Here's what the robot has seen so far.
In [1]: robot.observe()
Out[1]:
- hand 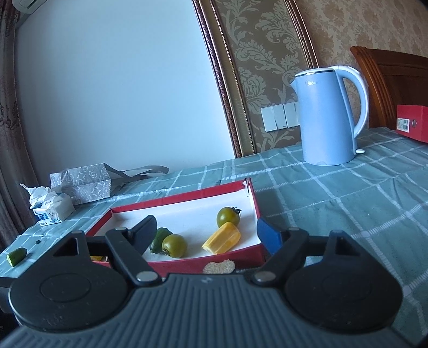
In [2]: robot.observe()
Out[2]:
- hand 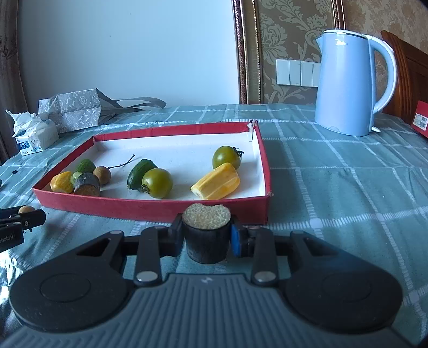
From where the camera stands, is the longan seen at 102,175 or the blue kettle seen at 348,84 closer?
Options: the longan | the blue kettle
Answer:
the longan
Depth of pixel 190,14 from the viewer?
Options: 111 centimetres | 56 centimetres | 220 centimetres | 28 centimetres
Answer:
56 centimetres
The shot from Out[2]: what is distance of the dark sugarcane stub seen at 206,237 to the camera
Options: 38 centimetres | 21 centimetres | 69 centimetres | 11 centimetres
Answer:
11 centimetres
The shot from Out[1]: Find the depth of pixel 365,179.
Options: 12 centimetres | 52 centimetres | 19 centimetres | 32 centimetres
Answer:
32 centimetres
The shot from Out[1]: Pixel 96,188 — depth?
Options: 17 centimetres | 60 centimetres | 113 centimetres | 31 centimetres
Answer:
60 centimetres
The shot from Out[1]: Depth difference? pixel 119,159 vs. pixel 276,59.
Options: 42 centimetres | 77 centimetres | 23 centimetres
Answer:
23 centimetres
